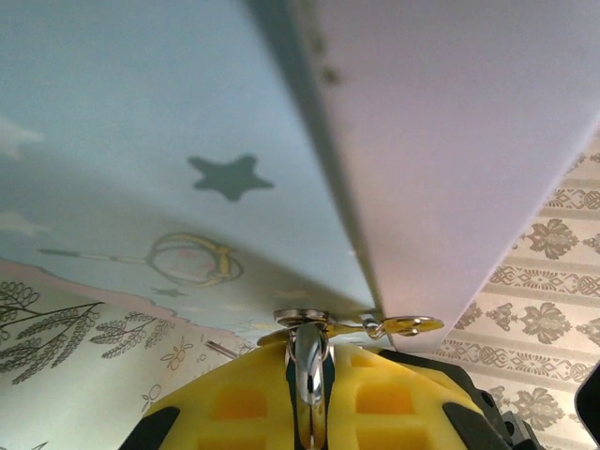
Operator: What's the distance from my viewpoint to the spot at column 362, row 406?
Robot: Around 7.1 cm
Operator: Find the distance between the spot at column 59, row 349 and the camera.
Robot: Around 9.7 cm
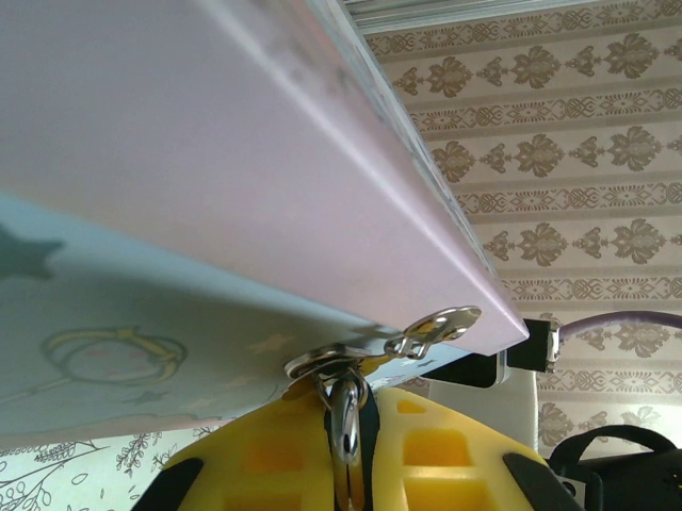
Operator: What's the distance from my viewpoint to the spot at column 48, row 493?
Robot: Around 13.3 cm
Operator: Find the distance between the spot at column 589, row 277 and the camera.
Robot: Around 63.4 cm
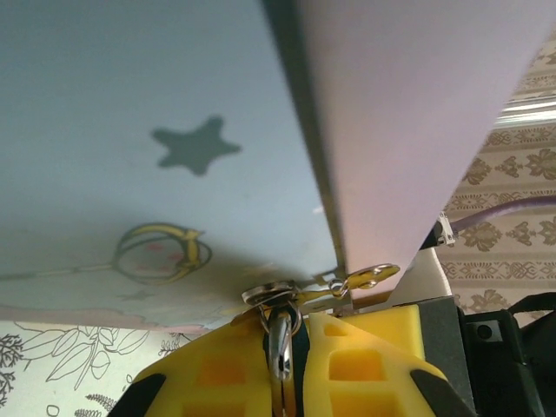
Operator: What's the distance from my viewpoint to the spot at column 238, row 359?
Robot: Around 7.1 cm
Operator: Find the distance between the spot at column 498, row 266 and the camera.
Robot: Around 64.5 cm
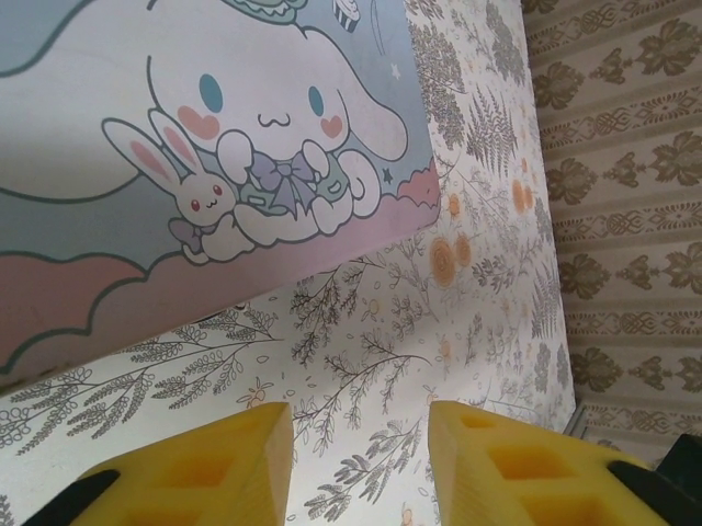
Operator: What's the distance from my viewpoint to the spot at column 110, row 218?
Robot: Around 7.4 cm
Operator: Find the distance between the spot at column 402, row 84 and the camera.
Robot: Around 15.7 cm
